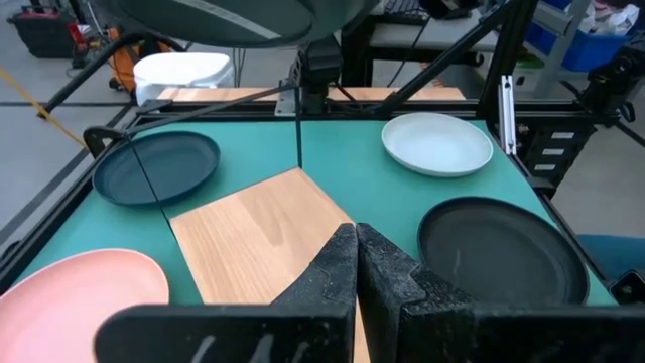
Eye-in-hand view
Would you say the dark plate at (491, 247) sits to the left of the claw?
No.

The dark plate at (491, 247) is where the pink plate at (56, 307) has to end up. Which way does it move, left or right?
right

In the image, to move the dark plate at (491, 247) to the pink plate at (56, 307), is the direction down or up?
down

